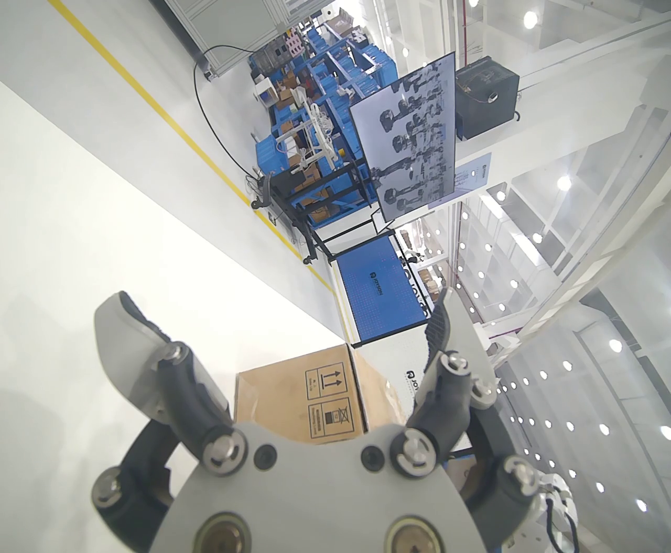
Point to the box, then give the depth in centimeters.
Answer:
(293, 397), 27.6 centimeters

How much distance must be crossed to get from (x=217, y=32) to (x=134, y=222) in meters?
2.92

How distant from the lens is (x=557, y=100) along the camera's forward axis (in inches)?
111.11

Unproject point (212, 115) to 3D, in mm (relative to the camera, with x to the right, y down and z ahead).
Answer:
(-957, -1463, 2160)

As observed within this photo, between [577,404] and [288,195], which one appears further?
[577,404]

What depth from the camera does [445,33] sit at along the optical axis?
12.519 ft

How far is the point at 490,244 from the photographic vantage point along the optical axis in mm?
5441

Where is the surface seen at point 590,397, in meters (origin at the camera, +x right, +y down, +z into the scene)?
(5.320, 2.294, 4.498)

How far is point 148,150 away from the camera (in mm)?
1258

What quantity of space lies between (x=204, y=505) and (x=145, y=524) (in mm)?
27

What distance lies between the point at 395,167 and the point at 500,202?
381.0cm

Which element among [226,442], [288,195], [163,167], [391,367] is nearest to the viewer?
[226,442]

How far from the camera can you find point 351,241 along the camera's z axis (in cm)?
389.8

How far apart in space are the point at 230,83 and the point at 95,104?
8.321 ft

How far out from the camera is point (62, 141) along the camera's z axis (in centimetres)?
21.9

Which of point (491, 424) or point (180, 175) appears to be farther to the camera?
point (180, 175)

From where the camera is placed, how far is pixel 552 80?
2911mm

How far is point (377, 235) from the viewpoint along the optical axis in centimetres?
385.1
